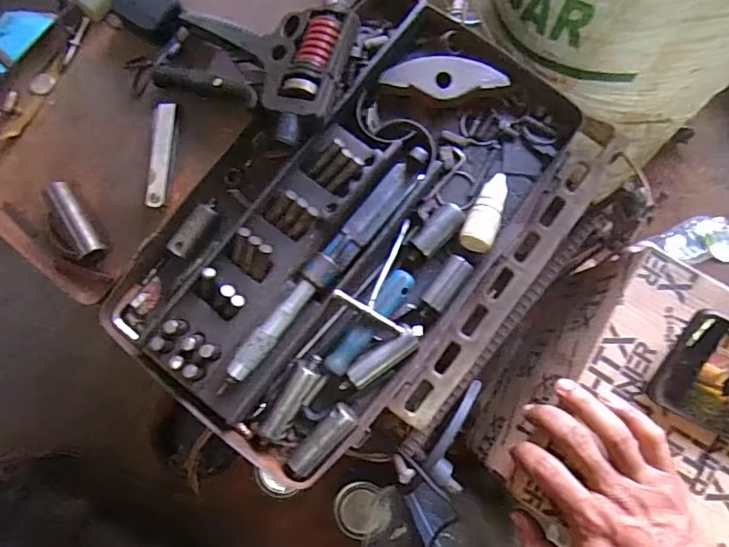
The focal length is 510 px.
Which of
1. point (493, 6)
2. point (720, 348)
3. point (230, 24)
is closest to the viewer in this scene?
point (720, 348)

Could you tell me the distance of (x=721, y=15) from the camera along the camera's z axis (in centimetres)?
48.4

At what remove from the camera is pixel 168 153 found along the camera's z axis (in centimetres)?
40.9

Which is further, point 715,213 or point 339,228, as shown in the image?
point 715,213

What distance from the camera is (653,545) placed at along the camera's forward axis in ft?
1.093

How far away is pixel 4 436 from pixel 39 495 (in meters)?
0.121

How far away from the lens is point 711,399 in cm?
36.6

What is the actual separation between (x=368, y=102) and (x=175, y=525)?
57.5 cm

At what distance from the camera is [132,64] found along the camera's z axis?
0.422m

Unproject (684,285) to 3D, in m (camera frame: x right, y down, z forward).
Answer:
(0.247, 0.009, 0.393)

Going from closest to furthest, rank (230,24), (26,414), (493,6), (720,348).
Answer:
1. (720,348)
2. (230,24)
3. (493,6)
4. (26,414)

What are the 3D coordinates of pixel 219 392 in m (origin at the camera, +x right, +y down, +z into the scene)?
(-0.101, 0.083, 0.357)

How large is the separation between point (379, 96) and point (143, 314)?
25.6 centimetres

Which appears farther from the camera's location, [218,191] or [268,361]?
[218,191]

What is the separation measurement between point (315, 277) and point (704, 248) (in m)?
0.632

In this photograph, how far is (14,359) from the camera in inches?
29.72

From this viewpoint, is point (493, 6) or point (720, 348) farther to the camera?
point (493, 6)

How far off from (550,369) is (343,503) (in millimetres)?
336

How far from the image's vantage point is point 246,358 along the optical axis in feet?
1.161

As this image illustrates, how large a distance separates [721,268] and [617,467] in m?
0.550

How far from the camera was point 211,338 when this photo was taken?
37.4 cm

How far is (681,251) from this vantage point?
0.715m

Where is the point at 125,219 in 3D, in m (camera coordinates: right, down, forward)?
(-0.191, -0.044, 0.406)
